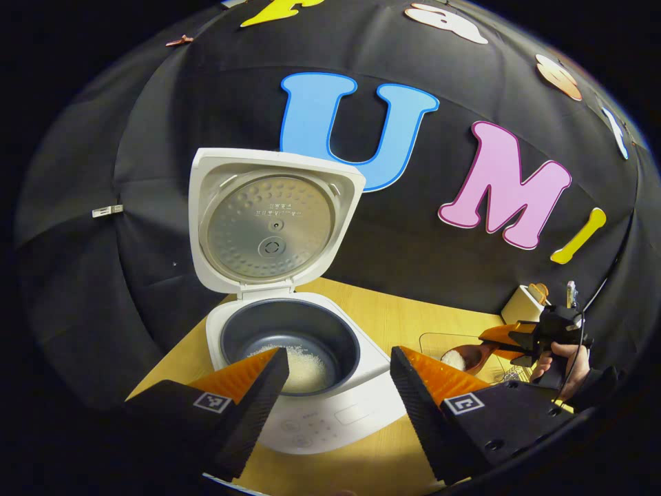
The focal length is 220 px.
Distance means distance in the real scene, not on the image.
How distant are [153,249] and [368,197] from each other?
2.198 feet

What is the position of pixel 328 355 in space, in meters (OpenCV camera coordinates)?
(-0.007, 0.230, 0.370)

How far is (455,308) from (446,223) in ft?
1.323

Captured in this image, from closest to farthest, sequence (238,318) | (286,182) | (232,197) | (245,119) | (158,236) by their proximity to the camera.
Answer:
(232,197) → (286,182) → (238,318) → (245,119) → (158,236)

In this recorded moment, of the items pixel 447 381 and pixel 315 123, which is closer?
pixel 447 381

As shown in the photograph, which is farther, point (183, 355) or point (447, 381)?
point (183, 355)

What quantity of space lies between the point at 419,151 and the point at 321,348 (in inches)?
19.73

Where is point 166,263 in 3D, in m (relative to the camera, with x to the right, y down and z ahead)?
(-0.551, 0.054, 0.588)

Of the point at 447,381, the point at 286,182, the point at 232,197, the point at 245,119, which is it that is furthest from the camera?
the point at 245,119

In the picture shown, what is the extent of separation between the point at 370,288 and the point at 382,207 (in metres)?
0.325

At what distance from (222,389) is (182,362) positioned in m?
0.382

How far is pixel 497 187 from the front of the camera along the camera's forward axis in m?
0.394

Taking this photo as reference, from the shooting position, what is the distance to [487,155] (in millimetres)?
358

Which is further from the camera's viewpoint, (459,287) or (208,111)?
(459,287)

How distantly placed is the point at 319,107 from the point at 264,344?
0.558 m

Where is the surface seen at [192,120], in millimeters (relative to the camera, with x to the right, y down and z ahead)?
(-386, -400, 421)

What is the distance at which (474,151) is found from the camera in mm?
369

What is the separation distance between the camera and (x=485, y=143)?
34.4 cm

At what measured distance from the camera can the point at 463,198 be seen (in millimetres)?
441

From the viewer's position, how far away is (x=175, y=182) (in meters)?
0.518

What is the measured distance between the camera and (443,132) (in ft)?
1.198

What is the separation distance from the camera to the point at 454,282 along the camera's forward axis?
61.1cm

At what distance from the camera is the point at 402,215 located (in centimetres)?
51.2
